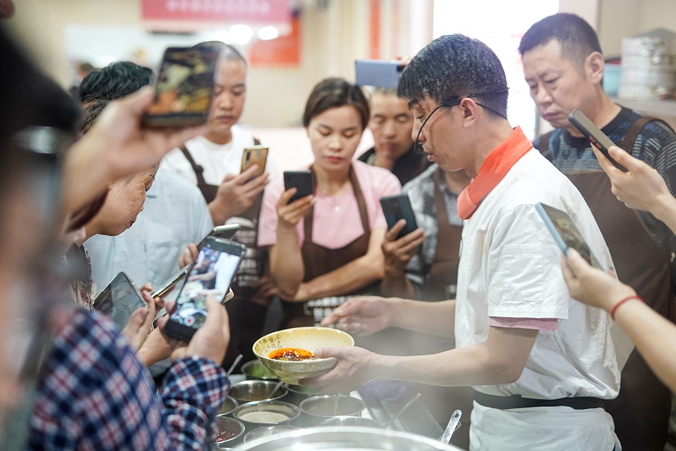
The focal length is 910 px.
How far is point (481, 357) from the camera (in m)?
1.408
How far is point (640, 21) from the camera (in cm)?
258.3
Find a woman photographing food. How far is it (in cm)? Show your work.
Position in the image: (330, 214)
Edge pixels: (311, 324), (348, 82)
Span in pixels = √((348 − 311)² + (324 − 82)²) = 245 px
Real span ≈ 59.9 cm
Distance from the camera = focal length × real span / span in pixels = 910 × 59.9 / 245 = 222.5 cm
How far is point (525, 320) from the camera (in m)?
1.366
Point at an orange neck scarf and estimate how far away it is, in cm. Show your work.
Position in the image: (493, 172)
Edge pixels: (458, 214), (523, 134)
Span in pixels = √((523 − 458)² + (214 − 134)²) = 103 px
Real span ≈ 16.8 cm
Distance from the camera = focal length × real span / span in pixels = 910 × 16.8 / 103 = 148.4 cm
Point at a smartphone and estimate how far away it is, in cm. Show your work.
Position in the image: (203, 284)
Edge pixels: (173, 336), (229, 241)
Span in pixels = √((229 − 173)² + (336 − 241)²) = 110 px
Real span ≈ 15.4 cm
Distance from the camera = focal length × real span / span in pixels = 910 × 15.4 / 110 = 127.4 cm
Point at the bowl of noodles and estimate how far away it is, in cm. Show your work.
Position in the image: (298, 352)
Edge pixels: (258, 358), (354, 342)
Span in pixels = √((354 − 258)² + (358 − 342)²) = 97 px
Real span ≈ 17.1 cm
Distance from the camera = focal length × real span / span in pixels = 910 × 17.1 / 97 = 160.4 cm
